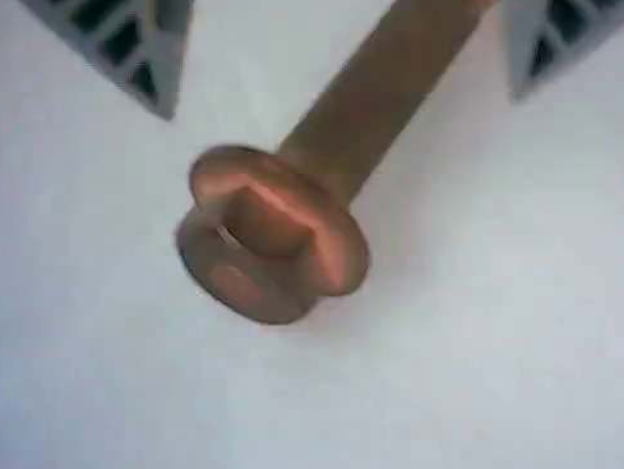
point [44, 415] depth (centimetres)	20
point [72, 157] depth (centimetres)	16
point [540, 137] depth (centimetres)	16
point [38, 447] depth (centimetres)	21
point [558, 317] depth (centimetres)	19
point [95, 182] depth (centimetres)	16
